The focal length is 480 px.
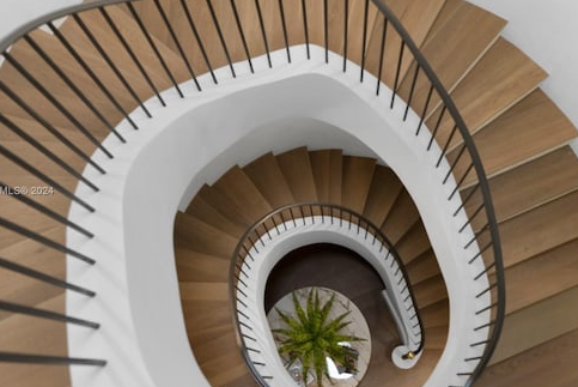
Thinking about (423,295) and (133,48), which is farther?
(423,295)

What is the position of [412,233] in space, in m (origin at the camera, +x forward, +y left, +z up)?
(6.89, -1.76, -0.56)

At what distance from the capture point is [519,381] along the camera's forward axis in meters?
4.44

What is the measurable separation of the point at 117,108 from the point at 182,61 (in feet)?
3.27

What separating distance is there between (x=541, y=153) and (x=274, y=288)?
16.1 ft

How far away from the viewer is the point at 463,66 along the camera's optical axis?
4.50m

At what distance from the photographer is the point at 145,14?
4568 mm

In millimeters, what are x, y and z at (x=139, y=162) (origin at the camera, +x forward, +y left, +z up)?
(3349, 1046, 218)

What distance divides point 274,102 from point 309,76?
1.50 feet

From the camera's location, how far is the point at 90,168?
3.19m

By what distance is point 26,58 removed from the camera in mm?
3944

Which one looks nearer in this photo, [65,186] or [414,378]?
[65,186]

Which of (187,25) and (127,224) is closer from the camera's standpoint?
(127,224)

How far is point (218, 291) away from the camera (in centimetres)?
548

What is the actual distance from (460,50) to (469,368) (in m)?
3.02

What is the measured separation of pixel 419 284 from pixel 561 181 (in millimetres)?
2680

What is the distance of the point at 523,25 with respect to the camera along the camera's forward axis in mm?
4539

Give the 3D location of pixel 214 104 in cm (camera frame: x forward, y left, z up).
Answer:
(390, 60, 72)

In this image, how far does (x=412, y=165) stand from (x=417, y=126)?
15.2 inches

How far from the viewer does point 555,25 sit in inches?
167

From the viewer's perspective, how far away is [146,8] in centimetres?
461

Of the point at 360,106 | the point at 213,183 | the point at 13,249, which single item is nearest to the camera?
the point at 13,249

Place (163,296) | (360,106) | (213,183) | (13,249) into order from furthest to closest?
(213,183), (360,106), (163,296), (13,249)
